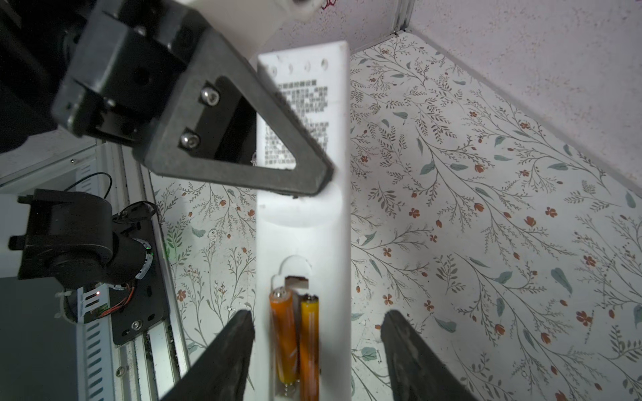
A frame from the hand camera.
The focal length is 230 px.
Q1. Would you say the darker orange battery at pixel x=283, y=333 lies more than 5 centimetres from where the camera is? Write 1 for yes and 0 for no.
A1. 1

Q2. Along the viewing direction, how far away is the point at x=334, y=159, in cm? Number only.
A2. 10.6

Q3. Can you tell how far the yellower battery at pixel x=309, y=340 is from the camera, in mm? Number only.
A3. 102

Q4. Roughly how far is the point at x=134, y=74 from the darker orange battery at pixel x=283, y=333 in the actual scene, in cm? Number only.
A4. 12.1

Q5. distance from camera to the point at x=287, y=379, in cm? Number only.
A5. 10.5

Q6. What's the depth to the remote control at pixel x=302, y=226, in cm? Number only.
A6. 10.7

